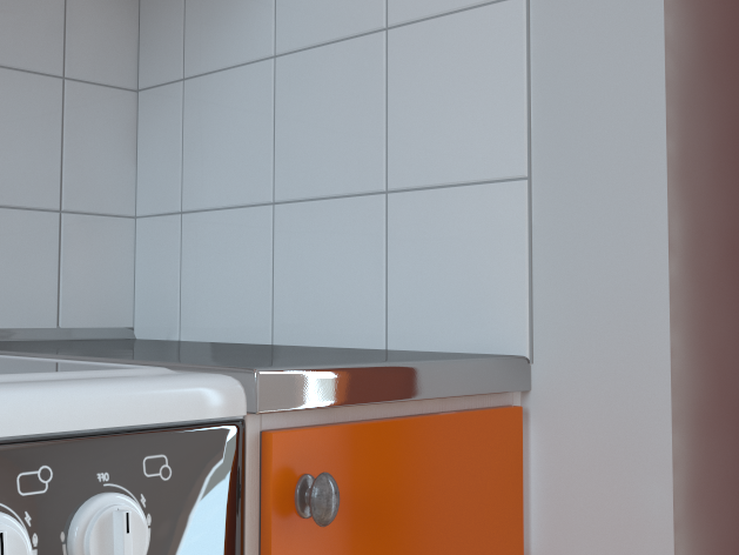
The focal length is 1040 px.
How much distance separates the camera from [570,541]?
1014 mm

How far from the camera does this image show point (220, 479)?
744 mm

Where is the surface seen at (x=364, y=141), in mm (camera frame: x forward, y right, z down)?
(1195, -6, -156)

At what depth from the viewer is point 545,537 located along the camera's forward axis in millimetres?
1031

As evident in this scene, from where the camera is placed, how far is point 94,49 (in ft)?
4.75

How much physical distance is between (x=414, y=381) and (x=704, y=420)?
0.29 meters

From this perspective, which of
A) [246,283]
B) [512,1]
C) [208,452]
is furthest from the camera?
[246,283]

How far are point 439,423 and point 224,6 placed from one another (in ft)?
2.31

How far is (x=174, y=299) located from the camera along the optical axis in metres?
1.42

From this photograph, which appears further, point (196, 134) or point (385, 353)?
point (196, 134)

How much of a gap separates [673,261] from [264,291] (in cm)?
53

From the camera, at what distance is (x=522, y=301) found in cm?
105

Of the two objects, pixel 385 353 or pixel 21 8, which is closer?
pixel 385 353

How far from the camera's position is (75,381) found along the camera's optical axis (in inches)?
26.7

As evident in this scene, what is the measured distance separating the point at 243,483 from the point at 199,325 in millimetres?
639

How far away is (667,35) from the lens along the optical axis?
963mm

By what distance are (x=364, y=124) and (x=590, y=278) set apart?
1.11 ft

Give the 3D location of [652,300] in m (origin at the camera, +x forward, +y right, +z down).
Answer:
(0.96, 0.25, 0.02)

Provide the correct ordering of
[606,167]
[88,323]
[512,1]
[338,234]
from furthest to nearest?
[88,323] > [338,234] > [512,1] > [606,167]

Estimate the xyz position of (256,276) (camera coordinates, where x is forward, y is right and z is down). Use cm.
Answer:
(131, -14, 0)

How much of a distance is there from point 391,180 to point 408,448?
0.37 meters

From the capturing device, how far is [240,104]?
52.9 inches
